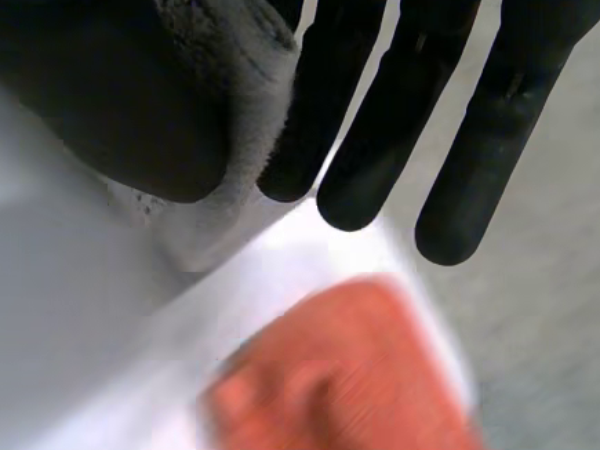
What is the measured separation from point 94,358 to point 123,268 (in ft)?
0.16

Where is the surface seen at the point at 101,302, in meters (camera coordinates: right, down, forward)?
(-0.090, 0.036, 0.243)

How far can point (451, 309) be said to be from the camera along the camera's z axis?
579mm

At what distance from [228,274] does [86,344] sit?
13.7 cm

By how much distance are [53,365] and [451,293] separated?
44.5 cm

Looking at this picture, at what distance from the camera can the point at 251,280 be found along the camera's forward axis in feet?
1.23

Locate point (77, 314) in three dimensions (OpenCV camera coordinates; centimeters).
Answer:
(-9.6, 3.8, 22.9)

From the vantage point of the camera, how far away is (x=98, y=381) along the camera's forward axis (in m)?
0.23

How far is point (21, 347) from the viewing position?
0.665ft

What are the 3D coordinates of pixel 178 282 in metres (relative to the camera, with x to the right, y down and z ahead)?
(-0.068, 0.032, 0.301)

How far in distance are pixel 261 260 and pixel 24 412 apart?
0.735 ft

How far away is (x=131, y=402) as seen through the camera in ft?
0.78

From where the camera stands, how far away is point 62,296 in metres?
0.23

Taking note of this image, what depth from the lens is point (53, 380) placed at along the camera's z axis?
209 mm

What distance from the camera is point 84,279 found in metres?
0.24

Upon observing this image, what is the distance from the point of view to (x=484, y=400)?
0.60 metres
